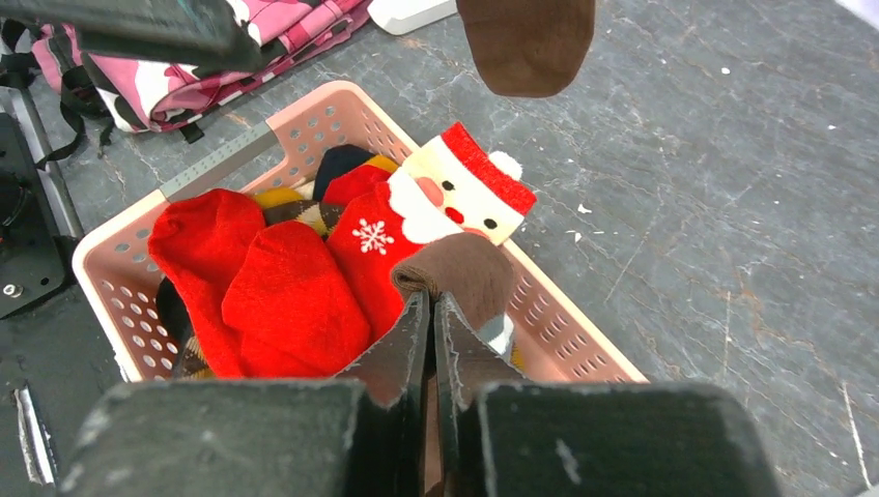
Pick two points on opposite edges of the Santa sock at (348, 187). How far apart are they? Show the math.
True size ~ 5.5 cm
Edges: (324, 202), (392, 161)
Size in pixels = sqrt((392 - 324)**2 + (202 - 161)**2) = 79 px
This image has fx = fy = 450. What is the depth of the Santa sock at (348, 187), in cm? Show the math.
Distance = focal length * true size / size in pixels = 450 * 5.5 / 79 = 31.3 cm
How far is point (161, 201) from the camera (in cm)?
28.0
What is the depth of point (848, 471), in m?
0.286
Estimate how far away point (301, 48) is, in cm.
41.2
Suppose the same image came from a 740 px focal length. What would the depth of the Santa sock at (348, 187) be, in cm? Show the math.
Distance = focal length * true size / size in pixels = 740 * 5.5 / 79 = 51.5 cm
